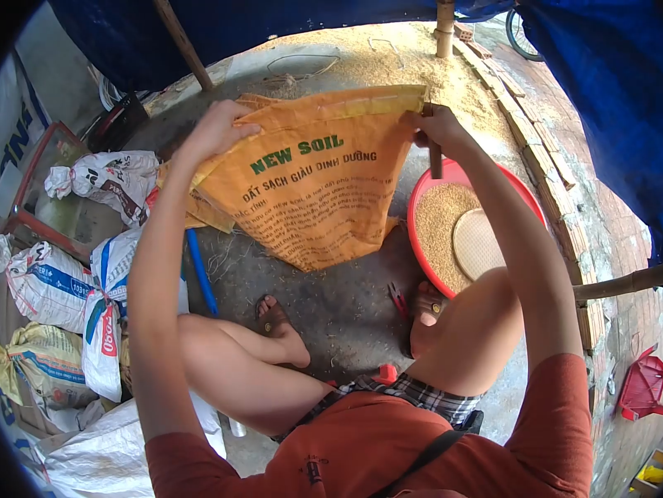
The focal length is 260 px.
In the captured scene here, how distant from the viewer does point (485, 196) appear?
264 mm

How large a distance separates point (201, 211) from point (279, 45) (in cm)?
115.0

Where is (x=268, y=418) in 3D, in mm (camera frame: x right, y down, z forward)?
(-102, 259, 322)

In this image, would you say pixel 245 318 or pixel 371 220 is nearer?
pixel 371 220

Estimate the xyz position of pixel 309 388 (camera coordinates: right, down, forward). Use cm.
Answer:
(-4.3, 25.0, 40.8)

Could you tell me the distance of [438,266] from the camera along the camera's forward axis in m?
0.638

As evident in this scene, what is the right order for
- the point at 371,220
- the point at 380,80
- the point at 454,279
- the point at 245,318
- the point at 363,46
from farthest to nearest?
the point at 363,46 → the point at 380,80 → the point at 245,318 → the point at 454,279 → the point at 371,220

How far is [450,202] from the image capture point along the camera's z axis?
0.718 meters

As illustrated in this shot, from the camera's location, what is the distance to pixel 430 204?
2.271ft

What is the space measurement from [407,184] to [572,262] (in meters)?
0.707

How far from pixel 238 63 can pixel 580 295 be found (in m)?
1.960

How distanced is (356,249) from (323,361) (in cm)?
33.0

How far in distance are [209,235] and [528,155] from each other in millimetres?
1271

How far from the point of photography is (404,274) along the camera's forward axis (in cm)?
70.8

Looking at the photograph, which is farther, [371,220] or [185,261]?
[185,261]

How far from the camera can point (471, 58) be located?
93.7cm

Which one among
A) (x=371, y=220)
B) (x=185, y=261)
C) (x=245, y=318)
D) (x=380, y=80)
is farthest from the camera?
(x=380, y=80)

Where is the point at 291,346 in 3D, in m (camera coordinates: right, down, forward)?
(-0.100, 0.235, 0.583)

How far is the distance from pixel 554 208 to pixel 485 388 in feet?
2.667

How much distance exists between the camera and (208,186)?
395 millimetres

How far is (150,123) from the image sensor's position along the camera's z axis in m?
1.100

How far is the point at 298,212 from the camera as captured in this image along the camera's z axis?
0.504m

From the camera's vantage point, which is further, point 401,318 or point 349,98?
point 401,318
